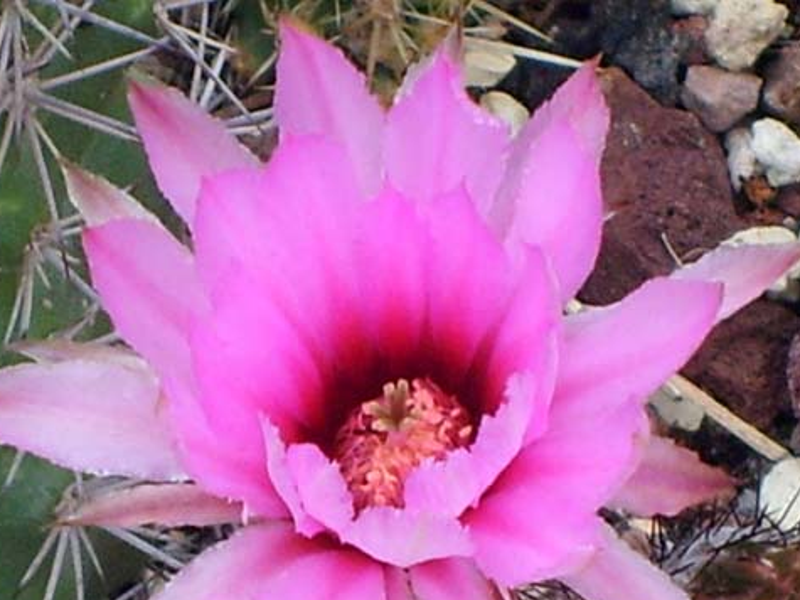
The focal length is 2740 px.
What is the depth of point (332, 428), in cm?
28.7
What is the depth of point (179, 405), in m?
0.262
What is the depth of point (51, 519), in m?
0.372
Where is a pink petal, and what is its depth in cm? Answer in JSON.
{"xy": [78, 413], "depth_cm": 27.3}
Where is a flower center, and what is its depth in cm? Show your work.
Position in the image: (398, 439)
Opposite edges: (346, 482), (452, 396)
Apparent size = √((452 - 346)² + (482 - 396)²) = 136 px
Actual size ≈ 1.4 cm
Depth = focal length × actual size / apparent size = 2740 × 1.4 / 136 = 28.2 cm
